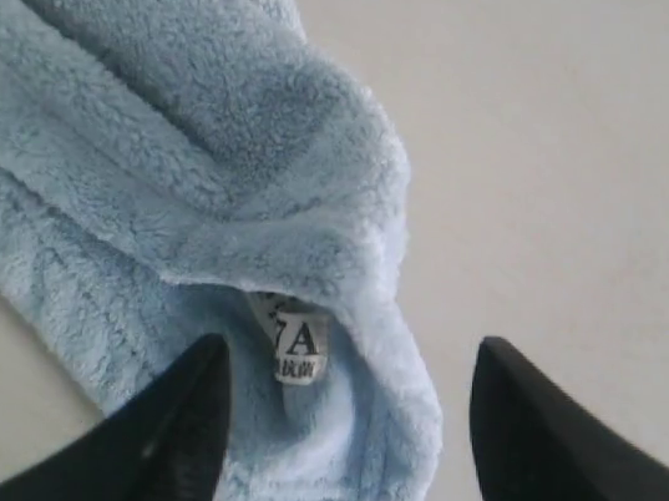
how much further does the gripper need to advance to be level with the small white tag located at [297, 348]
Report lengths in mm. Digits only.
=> 48
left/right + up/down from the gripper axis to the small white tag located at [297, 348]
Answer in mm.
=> left: 17, down: 22
